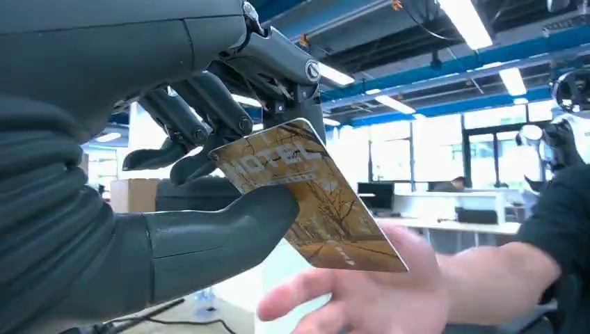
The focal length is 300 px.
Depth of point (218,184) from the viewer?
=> 24.5 inches
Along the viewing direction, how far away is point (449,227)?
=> 81.0 inches
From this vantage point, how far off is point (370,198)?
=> 102.6 inches
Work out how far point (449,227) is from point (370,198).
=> 27.8 inches
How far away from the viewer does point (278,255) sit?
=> 21.6 inches
